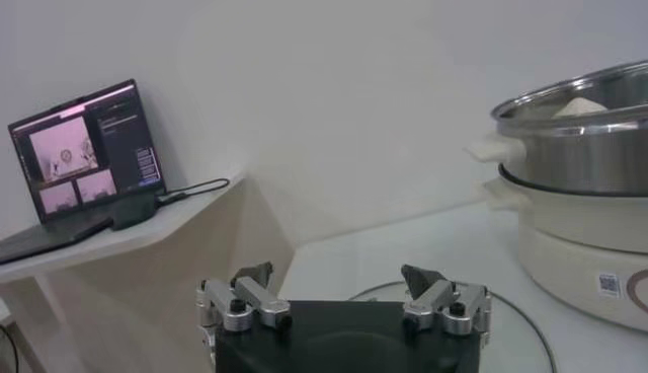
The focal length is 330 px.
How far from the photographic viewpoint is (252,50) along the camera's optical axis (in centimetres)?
67.3

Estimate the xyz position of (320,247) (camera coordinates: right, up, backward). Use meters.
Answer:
(-0.011, -0.129, -0.724)

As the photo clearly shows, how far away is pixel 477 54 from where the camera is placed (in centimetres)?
61.8

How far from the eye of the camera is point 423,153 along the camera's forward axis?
681mm

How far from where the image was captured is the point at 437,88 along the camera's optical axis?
2.113 ft

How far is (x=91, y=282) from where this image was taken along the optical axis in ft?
2.894

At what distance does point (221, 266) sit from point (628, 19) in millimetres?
947

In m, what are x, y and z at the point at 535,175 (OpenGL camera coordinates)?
(0.219, 0.013, -0.346)

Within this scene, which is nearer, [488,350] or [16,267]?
[488,350]

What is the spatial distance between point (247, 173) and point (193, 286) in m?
0.339

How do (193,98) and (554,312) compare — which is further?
(193,98)

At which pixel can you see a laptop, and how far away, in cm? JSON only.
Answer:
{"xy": [86, 153], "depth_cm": 73.7}

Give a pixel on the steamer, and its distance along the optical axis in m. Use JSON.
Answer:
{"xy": [587, 153], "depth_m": 0.289}

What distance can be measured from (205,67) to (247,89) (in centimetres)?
10.1

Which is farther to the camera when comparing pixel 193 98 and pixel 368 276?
pixel 193 98

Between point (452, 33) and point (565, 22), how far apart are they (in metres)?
0.192

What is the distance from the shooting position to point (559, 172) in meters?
0.318

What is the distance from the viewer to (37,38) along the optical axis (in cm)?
72.9

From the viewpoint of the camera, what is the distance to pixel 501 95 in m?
0.632
